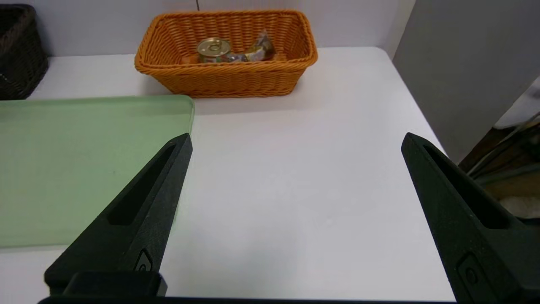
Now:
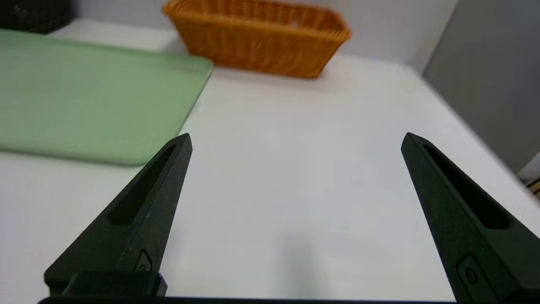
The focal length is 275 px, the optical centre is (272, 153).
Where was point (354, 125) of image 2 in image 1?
[327, 148]
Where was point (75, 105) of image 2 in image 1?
[90, 182]
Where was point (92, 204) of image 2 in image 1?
hidden
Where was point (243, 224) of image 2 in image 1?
[246, 275]
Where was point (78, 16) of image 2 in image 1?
[53, 54]
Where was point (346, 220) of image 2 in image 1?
[321, 254]
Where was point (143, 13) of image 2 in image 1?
[114, 42]
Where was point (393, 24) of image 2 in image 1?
[361, 12]
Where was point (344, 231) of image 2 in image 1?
[320, 265]
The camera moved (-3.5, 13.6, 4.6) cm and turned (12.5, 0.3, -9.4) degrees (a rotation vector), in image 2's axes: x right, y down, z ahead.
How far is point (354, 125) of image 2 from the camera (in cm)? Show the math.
In image 1: (327, 148)
Lens distortion: small
Corrected for the turn = (327, 148) rotated by (-12.5, -0.3, 9.4) degrees = (322, 218)
Parallax in y = 218 - 125 = 93 px
Pixels from centre = 218 - 153 = 65 px
Depth = (focal length * move down - pixels from centre * move ahead) / parallax = (275 * 13.6 - 65 * 4.6) / 93 = (3740 - 299) / 93 = 3441 / 93 = 37.0 cm
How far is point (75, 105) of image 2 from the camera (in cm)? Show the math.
In image 1: (90, 182)
Lens distortion: small
Corrected for the turn = (90, 182) rotated by (-12.5, -0.3, 9.4) degrees = (74, 213)
Parallax in y = 213 - 105 = 108 px
Pixels from centre = 213 - 153 = 60 px
Depth = (focal length * move down - pixels from centre * move ahead) / parallax = (275 * 13.6 - 60 * 4.6) / 108 = (3740 - 276) / 108 = 3464 / 108 = 32.1 cm
